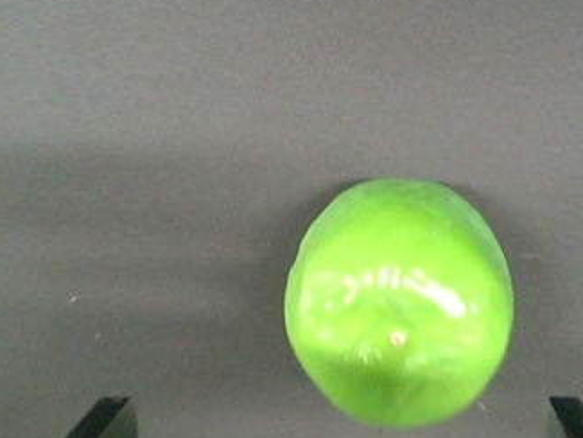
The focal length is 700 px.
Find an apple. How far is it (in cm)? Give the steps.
Position in the image: (399, 302)
Endpoints: (399, 180), (399, 428)
Apparent size = 428 − 180 = 248 px
Real size ≈ 7.5 cm
Distance = focal length × real size / apparent size = 700 × 7.5 / 248 = 21.2 cm
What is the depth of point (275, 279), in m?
0.26
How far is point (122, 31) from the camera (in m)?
0.25
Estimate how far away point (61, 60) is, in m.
0.25
